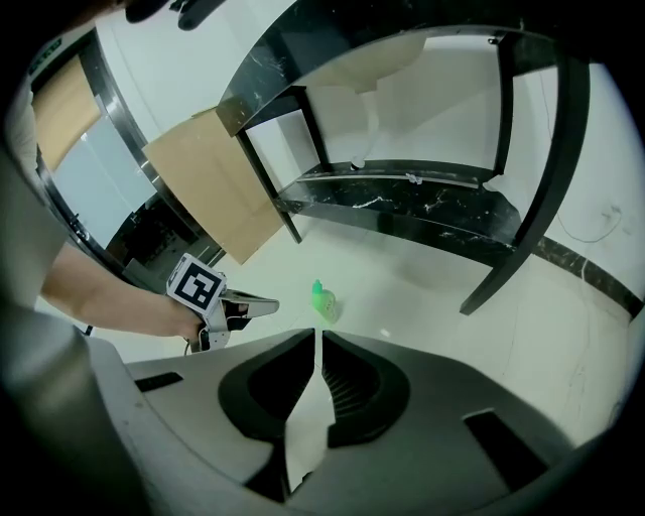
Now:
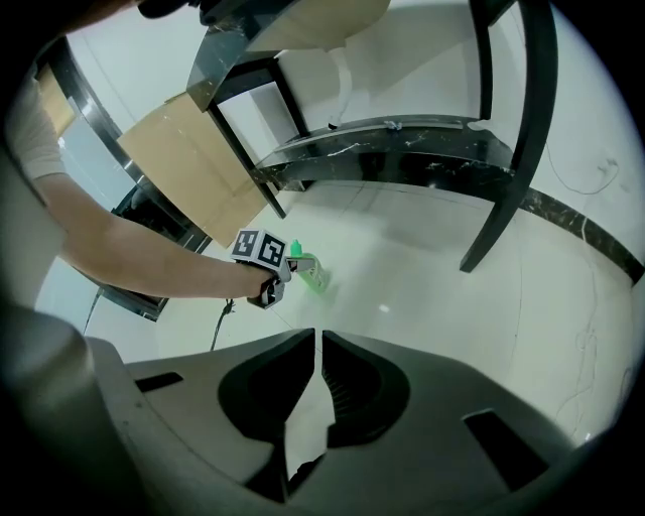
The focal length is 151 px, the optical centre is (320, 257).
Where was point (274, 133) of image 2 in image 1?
[297, 161]
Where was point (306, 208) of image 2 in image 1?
[322, 235]
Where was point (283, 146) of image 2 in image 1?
[306, 177]
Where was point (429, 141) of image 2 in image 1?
[446, 207]
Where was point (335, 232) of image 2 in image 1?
[348, 264]
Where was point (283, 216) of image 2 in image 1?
[299, 240]
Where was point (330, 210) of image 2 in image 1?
[344, 241]
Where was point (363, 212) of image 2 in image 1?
[376, 247]
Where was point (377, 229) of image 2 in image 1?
[388, 266]
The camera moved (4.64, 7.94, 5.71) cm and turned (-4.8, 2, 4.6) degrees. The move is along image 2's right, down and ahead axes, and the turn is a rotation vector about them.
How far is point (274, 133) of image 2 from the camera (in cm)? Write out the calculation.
Match in image 1: (297, 161)
Lens distortion: too large to triangulate
Depth ~ 70.0 cm
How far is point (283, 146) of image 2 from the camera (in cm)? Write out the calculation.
Match in image 1: (306, 177)
Lens distortion: too large to triangulate
Depth ~ 63.6 cm
